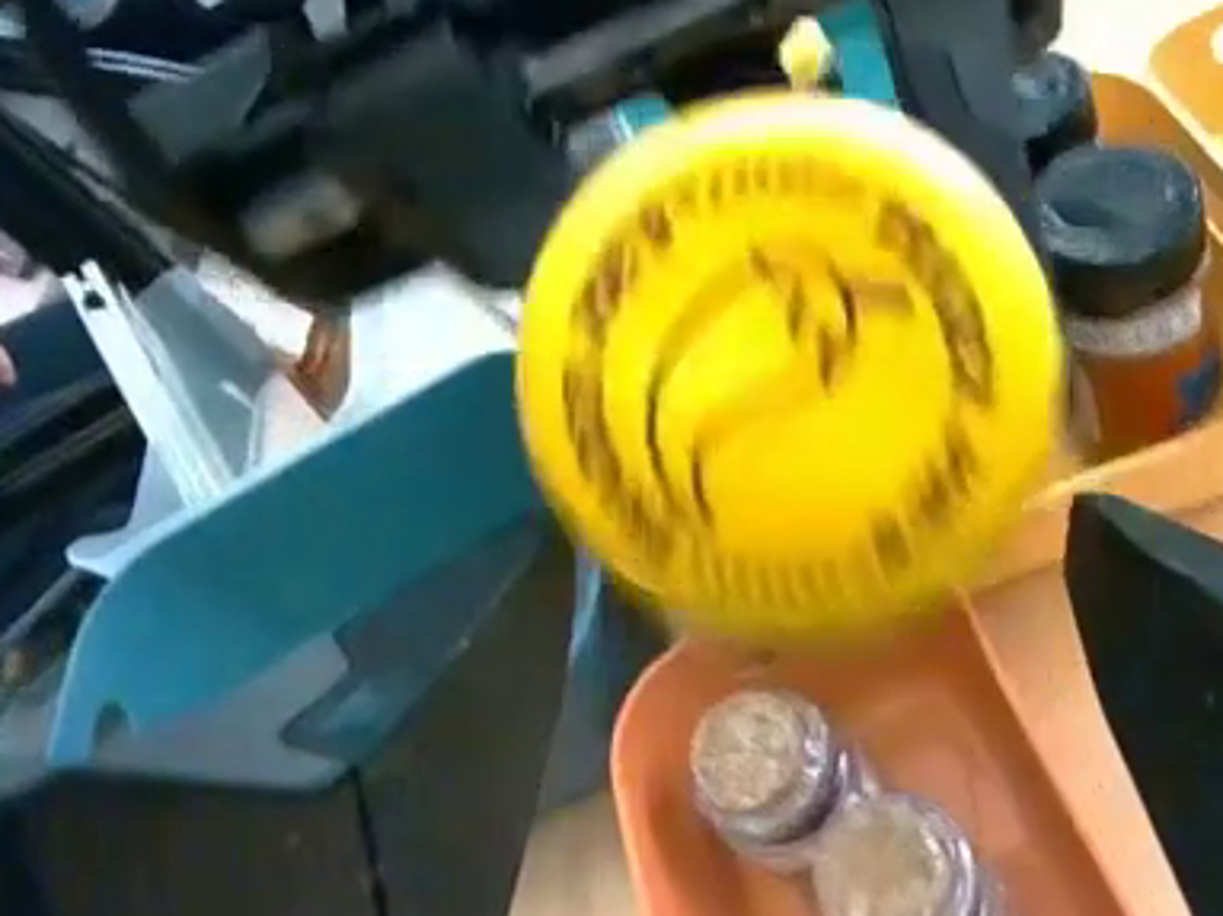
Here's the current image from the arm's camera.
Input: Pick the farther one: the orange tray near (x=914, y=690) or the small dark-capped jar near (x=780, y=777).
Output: The orange tray.
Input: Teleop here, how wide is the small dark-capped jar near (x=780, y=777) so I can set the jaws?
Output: About 1.7 in.
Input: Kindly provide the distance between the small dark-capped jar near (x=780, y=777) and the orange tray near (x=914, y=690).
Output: About 2.5 in.
